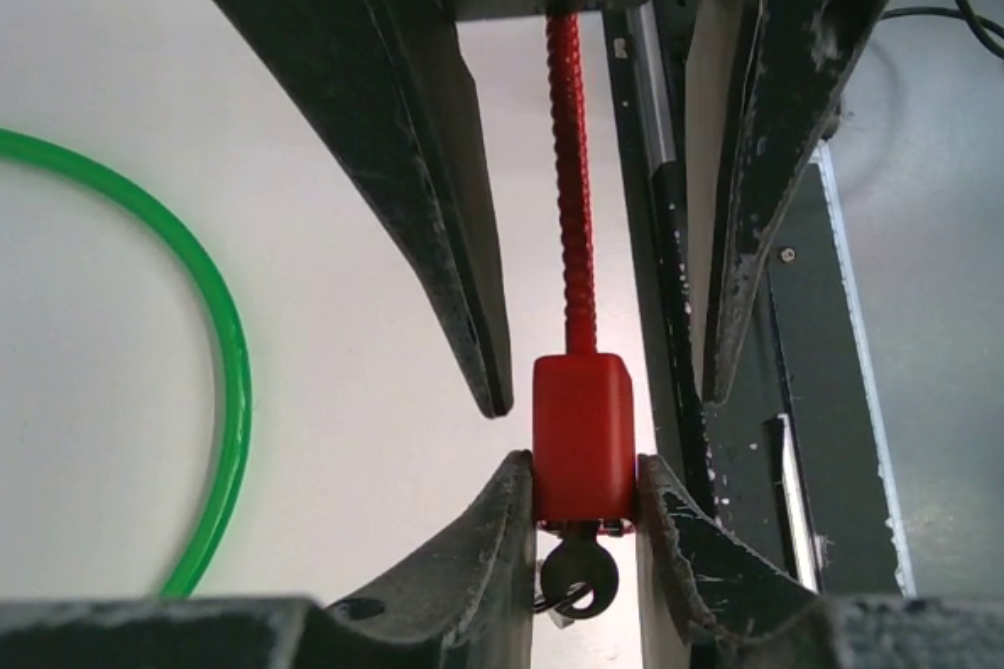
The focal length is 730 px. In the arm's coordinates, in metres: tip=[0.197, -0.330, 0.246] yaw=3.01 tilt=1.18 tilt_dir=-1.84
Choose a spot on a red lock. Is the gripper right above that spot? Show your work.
Red lock: pixel (583, 429)
Where the gripper would land: (587, 469)
Gap right in the image: about -0.006 m
Gap up in the image: about 0.003 m
Image right, in the arm's axes = (cos(yaw), sin(yaw)) = (cos(3.01), sin(3.01)) = (-0.991, 0.131)
Image up, in the arm's axes = (-sin(yaw), cos(yaw)) = (-0.131, -0.991)
Move = gap right * image right + gap up * image up = -0.006 * (-0.991, 0.131) + 0.003 * (-0.131, -0.991) = (0.006, -0.004) m
Target = tip + move = (0.197, -0.330) + (0.006, -0.004) = (0.203, -0.334) m
Distance to move = sqrt(0.006^2 + (-0.004)^2) = 0.007 m
Lined up (within 0.02 m)? 0.007 < 0.02, so yes
